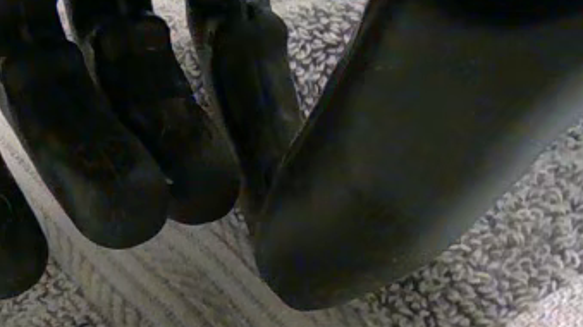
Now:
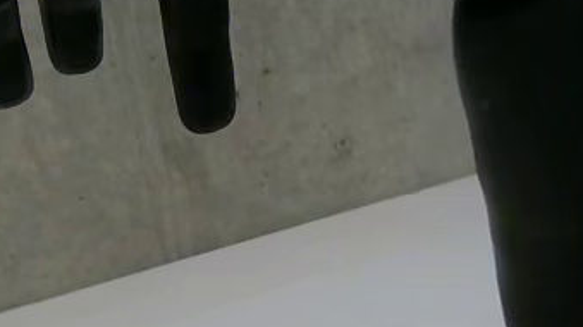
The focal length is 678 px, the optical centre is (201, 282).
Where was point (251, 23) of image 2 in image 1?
out of view
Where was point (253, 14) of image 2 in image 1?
out of view
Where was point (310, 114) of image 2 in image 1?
out of view
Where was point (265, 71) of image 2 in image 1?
out of view
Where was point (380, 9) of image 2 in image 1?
out of view
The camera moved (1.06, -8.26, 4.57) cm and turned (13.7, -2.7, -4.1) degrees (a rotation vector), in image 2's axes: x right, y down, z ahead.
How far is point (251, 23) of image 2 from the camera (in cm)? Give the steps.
Same point in image 1: out of view, so can't triangulate
Depth by eye ≈ 70.5 cm
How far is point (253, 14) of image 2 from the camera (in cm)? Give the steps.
Same point in image 1: out of view, so can't triangulate
Depth by eye ≈ 70.3 cm
